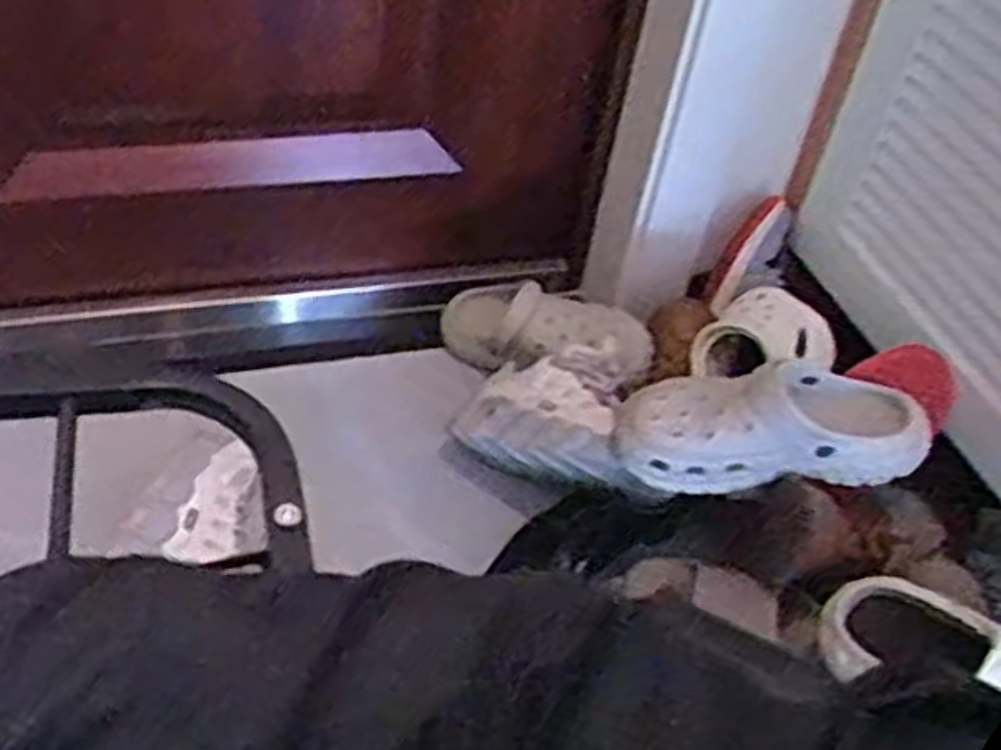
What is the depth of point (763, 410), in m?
0.975
